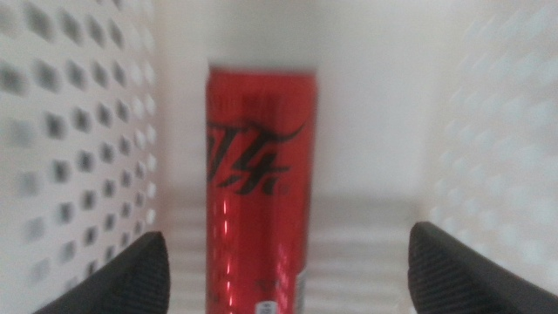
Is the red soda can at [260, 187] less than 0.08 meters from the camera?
Nope.
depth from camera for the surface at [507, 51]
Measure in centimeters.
The camera is 15.9 centimeters from the surface at [507, 51].
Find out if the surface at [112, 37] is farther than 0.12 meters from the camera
Yep.
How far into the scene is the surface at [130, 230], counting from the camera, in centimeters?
About 19.1 centimeters from the camera.
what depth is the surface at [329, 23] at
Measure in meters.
That's 0.206 meters.
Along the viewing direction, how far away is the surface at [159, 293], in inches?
The surface at [159, 293] sits about 4.2 inches away.
